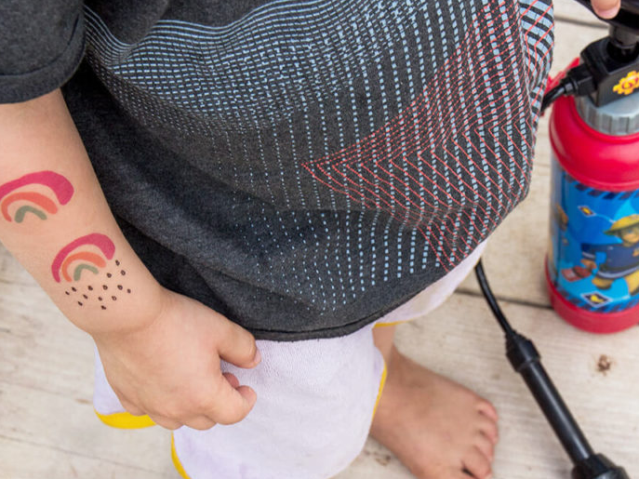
[request] How much distance separates the camera from the blue label on bottle?
[reply] I'd estimate 998 mm.
[request] Would you say the black nozzle at (590, 467) lies more than 2300 mm from where the camera is?
[reply] no
[request] Camera distance of the white shorts?
[reply] Roughly 873 mm.
[request] Distance between pixel (419, 343) and the black nozzle at (590, 467) please
[reply] Close to 198 mm.
